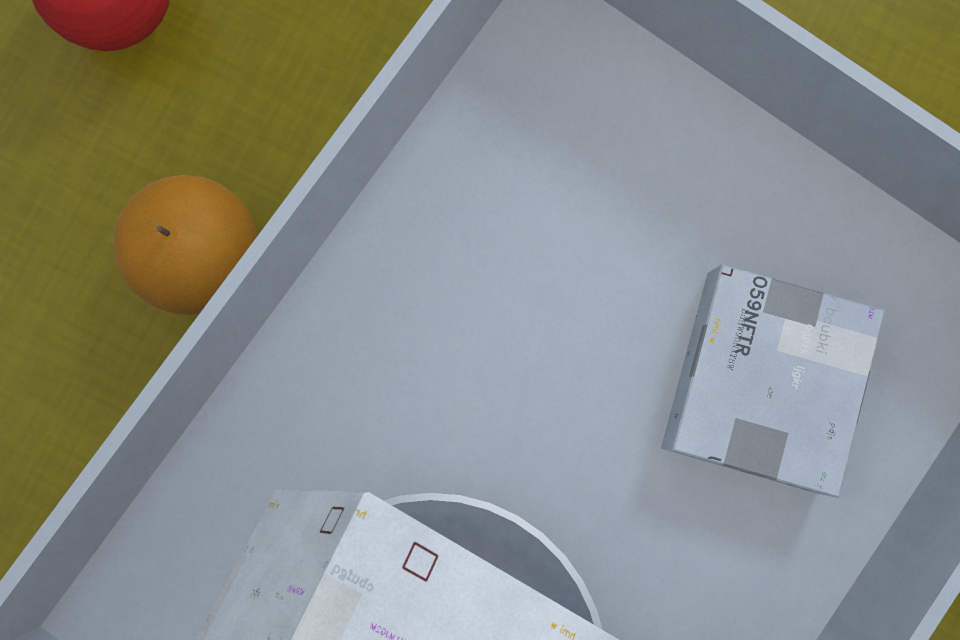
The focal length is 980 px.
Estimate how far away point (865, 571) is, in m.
0.44
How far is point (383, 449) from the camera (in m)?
0.45
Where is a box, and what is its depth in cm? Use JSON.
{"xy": [773, 380], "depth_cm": 42.5}
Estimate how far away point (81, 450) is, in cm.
45.3
